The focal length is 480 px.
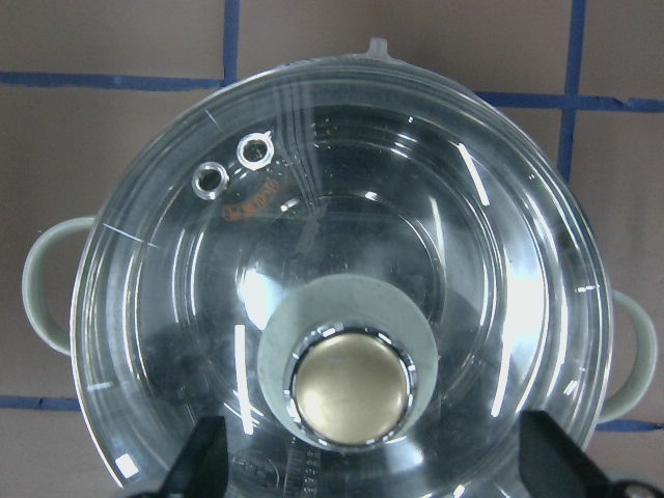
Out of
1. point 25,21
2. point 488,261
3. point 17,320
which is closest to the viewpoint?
point 488,261

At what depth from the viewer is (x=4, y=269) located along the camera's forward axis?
0.352 meters

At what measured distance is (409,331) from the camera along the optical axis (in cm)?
17.4

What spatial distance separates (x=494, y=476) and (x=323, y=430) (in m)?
0.117

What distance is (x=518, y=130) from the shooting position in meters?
0.203

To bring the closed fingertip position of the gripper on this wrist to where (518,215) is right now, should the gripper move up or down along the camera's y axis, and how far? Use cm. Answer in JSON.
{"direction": "up", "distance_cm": 7.4}

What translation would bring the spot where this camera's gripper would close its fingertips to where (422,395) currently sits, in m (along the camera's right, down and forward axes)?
(0.020, -0.005, 0.014)

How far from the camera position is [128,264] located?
212 mm

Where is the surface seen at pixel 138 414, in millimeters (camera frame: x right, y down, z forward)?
(-89, 75, 219)

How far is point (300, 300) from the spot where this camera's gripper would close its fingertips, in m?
0.049

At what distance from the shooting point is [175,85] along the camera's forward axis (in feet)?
1.099

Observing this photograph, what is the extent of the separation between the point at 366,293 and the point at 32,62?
1.015ft

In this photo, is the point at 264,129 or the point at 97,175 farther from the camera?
the point at 97,175

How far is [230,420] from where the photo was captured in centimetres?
23.5

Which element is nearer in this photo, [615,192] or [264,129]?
[264,129]

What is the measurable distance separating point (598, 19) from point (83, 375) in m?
0.380

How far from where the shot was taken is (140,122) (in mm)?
338

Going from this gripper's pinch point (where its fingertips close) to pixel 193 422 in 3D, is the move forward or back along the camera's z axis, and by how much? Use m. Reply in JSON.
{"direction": "forward", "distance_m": 0.069}

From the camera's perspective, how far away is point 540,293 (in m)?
0.222

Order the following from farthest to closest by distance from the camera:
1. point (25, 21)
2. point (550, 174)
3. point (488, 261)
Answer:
point (25, 21) > point (488, 261) > point (550, 174)

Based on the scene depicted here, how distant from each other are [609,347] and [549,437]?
0.109 metres

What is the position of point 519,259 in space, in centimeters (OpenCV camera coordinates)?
(8.5, 0.4, 22.2)

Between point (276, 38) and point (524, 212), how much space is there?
0.213m

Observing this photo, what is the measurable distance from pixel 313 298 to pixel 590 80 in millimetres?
281

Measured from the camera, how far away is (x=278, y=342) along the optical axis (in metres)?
0.174

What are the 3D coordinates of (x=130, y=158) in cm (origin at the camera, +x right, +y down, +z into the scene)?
(-14.4, -6.6, 34.1)

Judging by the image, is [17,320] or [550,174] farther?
[17,320]
